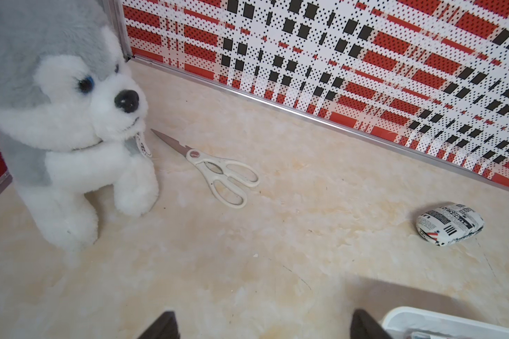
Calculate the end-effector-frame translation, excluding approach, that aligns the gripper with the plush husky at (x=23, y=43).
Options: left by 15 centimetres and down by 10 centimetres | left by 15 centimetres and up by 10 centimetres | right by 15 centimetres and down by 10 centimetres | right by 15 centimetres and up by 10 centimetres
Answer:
left by 15 centimetres and up by 10 centimetres
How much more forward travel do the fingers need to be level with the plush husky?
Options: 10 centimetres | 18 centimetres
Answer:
10 centimetres
